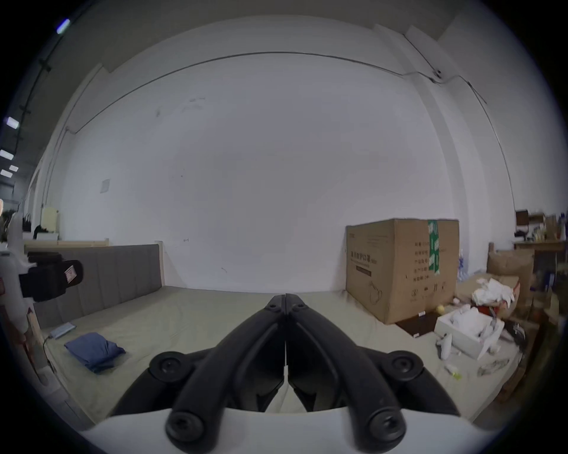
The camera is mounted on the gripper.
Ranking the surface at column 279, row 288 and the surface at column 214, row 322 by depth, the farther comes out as the surface at column 279, row 288.
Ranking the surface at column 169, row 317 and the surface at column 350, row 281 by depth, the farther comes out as the surface at column 350, row 281.
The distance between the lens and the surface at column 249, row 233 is 1.208 meters.
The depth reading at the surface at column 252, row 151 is 1.239 meters.
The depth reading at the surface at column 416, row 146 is 1.244 meters.
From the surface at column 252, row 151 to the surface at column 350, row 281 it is 1.236 meters.
